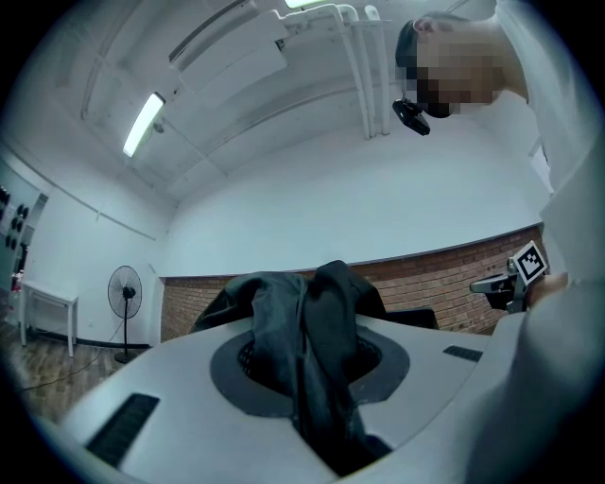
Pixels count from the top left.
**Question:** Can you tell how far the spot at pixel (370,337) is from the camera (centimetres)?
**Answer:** 6.8

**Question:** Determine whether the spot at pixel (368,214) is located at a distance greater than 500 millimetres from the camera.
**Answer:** yes

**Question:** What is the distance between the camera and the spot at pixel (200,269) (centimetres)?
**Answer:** 146.6

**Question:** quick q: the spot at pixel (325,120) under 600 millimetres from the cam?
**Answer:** no

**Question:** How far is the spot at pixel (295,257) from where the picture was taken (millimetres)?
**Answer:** 1103

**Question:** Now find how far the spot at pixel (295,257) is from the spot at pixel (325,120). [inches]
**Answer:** 64.3

